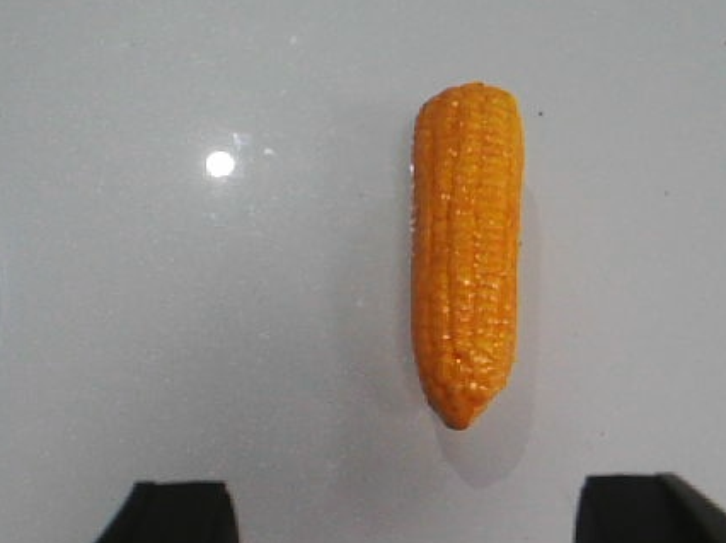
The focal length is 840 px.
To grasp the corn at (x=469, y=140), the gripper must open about 3.8 cm.
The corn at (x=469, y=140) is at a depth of 31.1 cm.
